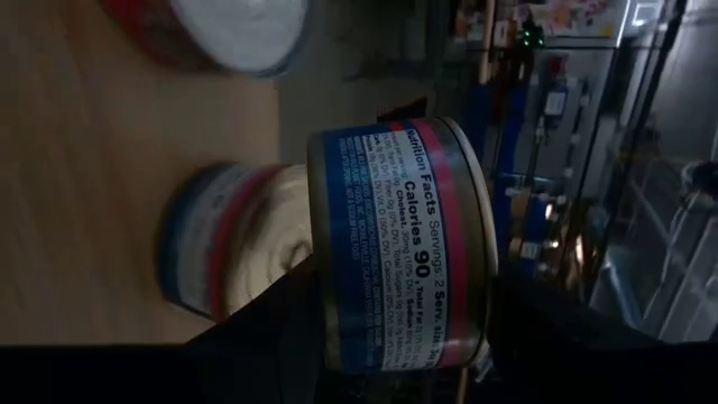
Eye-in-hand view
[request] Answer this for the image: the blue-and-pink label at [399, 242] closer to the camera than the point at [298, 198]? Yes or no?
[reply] Yes.
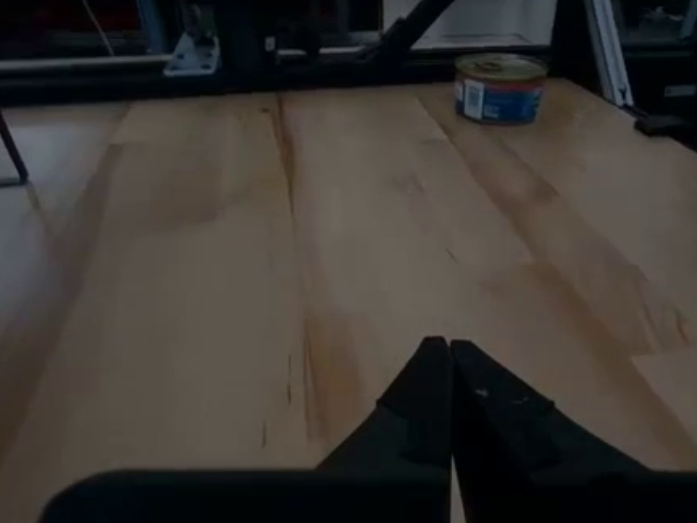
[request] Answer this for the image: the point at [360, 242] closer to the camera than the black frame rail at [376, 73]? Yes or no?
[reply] Yes.
